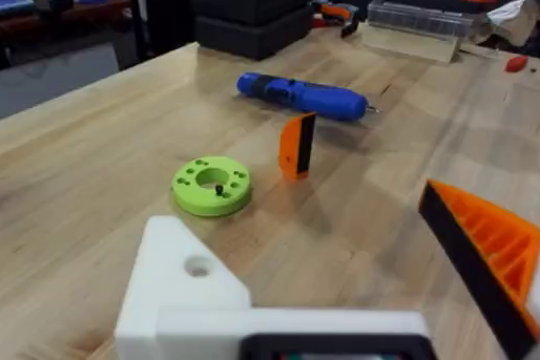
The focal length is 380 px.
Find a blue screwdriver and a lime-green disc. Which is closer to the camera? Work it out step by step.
Blue screwdriver: at (336, 103), depth ≈ 54.7 cm
Lime-green disc: at (207, 200), depth ≈ 40.1 cm
Comparison: 40.1 < 54.7
Answer: lime-green disc
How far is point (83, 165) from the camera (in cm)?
48.0
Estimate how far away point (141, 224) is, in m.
0.401
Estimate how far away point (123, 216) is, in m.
0.409
